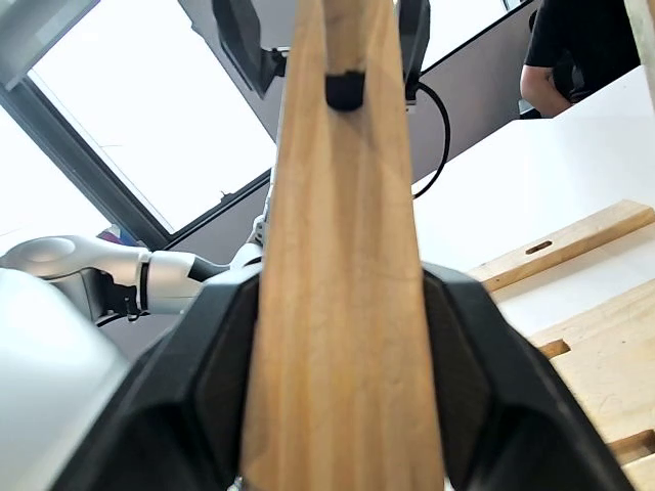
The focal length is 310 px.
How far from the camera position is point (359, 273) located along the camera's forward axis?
8.0 centimetres

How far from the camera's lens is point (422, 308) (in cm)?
7.6

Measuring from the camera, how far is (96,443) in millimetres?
47

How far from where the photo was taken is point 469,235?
0.503 m

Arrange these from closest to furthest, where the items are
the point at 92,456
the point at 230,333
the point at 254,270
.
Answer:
the point at 92,456
the point at 230,333
the point at 254,270

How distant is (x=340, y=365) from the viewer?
0.233ft

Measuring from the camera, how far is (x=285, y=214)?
8.9 centimetres

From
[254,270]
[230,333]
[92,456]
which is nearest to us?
[92,456]

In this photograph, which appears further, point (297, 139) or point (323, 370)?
point (297, 139)

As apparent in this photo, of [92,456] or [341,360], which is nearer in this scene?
[92,456]

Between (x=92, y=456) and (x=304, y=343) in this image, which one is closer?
(x=92, y=456)

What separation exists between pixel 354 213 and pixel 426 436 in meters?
0.056

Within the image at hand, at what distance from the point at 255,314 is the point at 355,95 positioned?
0.075m

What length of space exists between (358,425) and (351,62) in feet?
0.328

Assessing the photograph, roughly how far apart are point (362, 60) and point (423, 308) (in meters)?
0.078

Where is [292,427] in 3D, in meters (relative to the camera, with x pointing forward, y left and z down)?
(0.067, 0.009, 0.036)

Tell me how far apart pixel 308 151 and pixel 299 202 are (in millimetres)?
18

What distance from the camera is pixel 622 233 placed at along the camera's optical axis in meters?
0.323

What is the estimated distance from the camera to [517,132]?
0.752 m

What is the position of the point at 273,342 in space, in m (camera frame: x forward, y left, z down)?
(0.074, 0.014, 0.020)

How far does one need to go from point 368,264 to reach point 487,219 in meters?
0.503

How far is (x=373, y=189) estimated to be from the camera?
0.297 feet

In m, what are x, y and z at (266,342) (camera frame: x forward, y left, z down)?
(0.074, 0.016, 0.020)
